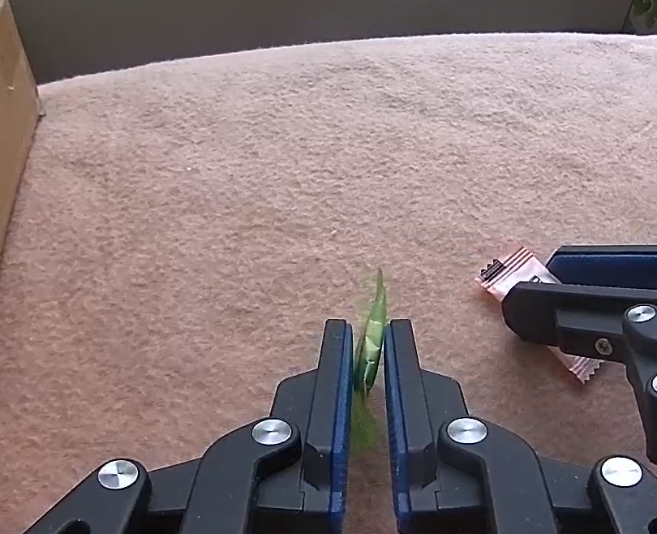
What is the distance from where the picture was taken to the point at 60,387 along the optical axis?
13.2 cm

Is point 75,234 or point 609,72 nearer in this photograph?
point 75,234

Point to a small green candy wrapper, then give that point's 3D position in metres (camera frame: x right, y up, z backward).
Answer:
[369, 346], at (0.010, -0.021, -0.129)

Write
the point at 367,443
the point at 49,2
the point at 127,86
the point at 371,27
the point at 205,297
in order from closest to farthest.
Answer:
the point at 367,443
the point at 205,297
the point at 127,86
the point at 49,2
the point at 371,27

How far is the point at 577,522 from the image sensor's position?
6.5cm

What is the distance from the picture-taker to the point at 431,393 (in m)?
0.099

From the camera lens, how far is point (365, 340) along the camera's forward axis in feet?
0.432

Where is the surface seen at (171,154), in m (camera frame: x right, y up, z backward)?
(-0.063, 0.043, -0.187)

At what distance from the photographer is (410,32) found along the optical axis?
706 mm

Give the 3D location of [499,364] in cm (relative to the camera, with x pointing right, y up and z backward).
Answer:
(5.0, -3.0, -14.2)

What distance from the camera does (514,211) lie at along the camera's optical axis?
0.176m

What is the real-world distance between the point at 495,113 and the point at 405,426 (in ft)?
0.555

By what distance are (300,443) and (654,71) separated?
0.302 m

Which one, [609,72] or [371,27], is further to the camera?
[371,27]

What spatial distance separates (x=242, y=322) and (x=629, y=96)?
23.1cm

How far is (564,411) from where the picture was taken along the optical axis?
133 mm

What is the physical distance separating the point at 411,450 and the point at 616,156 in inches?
7.21

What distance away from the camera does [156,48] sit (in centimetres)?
63.2
